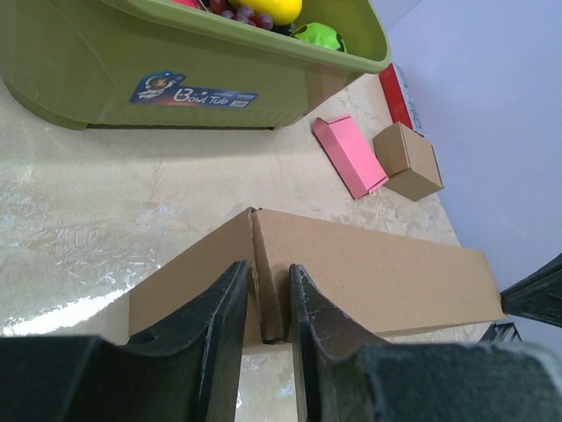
[INFO] the cardboard rectangle at (x=340, y=136) actual length (centimeters): 13
[INFO] the yellow mango-shaped fruit at (x=290, y=15)–the cardboard rectangle at (x=340, y=136) distance (centimeters): 18
